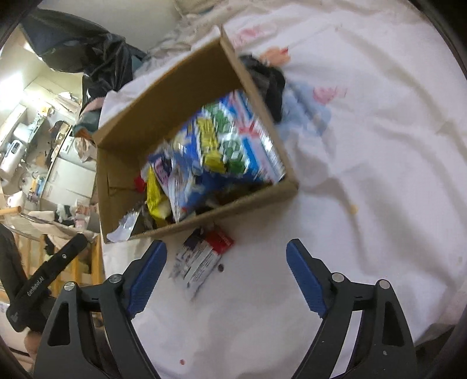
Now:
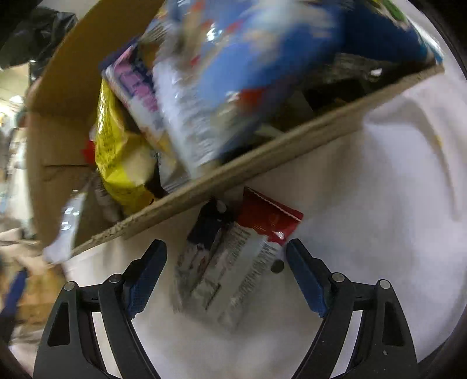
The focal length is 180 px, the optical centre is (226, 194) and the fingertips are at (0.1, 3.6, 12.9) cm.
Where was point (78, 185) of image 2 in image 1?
[135, 207]
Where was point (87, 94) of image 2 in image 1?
[140, 141]
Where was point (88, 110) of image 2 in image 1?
[139, 152]
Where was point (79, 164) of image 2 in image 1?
[132, 189]
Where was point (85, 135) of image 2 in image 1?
[137, 170]
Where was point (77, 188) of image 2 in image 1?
[133, 208]
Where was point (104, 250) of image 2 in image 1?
[138, 243]
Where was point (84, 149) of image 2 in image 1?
[136, 179]
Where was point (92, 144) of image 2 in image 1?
[142, 180]
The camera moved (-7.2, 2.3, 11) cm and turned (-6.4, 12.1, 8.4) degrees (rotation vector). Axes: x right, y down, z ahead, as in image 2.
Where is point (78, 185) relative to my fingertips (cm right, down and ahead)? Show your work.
Same point in image 1: (135, 207)
Lens distortion: too large to triangulate
Estimated depth ≈ 14.9 cm
Right of the camera ≈ -16.2 cm
Down from the camera ≈ -0.9 cm
From the fingertips = (right, down, depth) - fingertips = (-16.2, -0.9, 14.9) - (0.1, 3.6, 12.9) = (-16.3, -4.5, 2.0) cm
If I closed now, would that point be between the fingertips? no
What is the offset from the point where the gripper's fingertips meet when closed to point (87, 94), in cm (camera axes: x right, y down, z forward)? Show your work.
Same point in image 1: (140, 141)
Lens distortion: too large to triangulate
Estimated depth ≈ 14.4 cm
Right of the camera ≈ -17.0 cm
Down from the camera ≈ -12.2 cm
From the fingertips = (right, down, depth) - fingertips = (-17.0, -12.2, 14.4) - (0.1, 3.6, 12.9) = (-17.1, -15.8, 1.5) cm
If I closed now, would that point be between the fingertips? no
